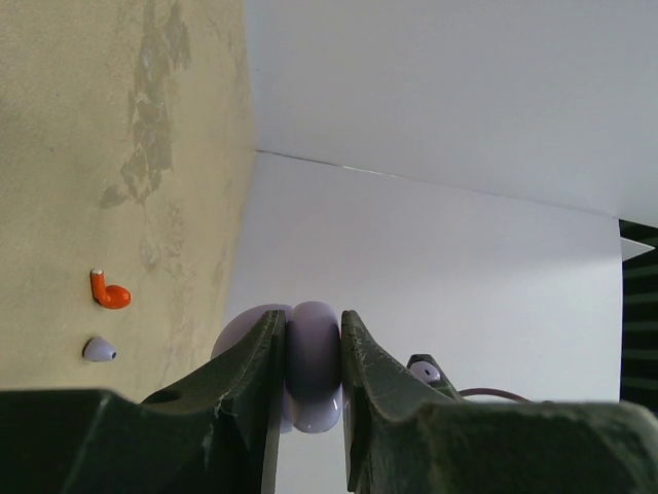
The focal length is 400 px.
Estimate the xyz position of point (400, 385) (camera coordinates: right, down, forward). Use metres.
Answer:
(0.014, 0.028, 0.082)

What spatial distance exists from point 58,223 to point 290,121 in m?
0.639

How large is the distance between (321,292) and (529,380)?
0.503m

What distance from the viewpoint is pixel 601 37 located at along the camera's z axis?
1.661 ft

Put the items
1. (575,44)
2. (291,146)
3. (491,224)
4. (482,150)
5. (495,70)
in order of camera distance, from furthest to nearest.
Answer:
1. (491,224)
2. (291,146)
3. (482,150)
4. (495,70)
5. (575,44)

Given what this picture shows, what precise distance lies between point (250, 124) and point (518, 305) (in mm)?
701

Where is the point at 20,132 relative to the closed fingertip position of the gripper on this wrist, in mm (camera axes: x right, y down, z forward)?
(-111, -69, 1)

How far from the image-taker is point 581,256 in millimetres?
966

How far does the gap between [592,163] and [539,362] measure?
441 mm

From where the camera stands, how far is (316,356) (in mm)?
134

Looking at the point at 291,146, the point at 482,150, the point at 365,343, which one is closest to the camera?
the point at 365,343

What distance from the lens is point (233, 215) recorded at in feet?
2.290

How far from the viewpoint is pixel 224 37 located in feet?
1.409

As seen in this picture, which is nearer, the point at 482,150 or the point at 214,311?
the point at 214,311

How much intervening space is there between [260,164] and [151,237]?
2.010 feet

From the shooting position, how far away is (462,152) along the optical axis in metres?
0.804

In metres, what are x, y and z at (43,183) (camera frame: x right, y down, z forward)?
(-0.124, -0.028, 0.168)

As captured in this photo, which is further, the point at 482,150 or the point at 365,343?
the point at 482,150

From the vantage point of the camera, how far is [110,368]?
0.270 meters

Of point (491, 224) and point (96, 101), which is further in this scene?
point (491, 224)

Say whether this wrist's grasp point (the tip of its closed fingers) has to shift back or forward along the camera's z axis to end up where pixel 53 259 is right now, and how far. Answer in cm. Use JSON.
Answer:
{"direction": "forward", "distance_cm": 3.7}

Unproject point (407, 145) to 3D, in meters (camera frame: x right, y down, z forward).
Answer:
(0.148, -0.211, 0.807)

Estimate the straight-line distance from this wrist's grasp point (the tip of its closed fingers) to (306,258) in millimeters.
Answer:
705

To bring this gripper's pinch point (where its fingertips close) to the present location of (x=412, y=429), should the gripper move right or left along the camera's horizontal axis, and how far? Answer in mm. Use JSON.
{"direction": "right", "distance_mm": 16}

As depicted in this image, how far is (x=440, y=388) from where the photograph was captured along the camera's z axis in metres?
0.208

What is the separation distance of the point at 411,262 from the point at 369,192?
0.186m

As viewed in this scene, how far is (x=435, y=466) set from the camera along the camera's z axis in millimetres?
38
